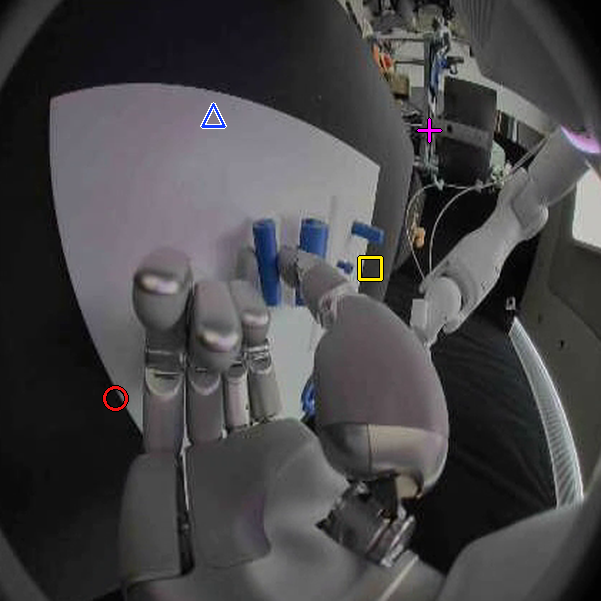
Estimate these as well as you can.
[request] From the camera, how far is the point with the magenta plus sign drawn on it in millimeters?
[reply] 807 mm
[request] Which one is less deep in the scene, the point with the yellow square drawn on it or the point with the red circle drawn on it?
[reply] The point with the red circle drawn on it
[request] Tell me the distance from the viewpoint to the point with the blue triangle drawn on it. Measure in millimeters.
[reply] 86 mm
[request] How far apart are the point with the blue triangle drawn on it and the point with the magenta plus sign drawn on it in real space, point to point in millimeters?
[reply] 1271 mm
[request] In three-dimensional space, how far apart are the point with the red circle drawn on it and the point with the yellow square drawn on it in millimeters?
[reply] 462 mm
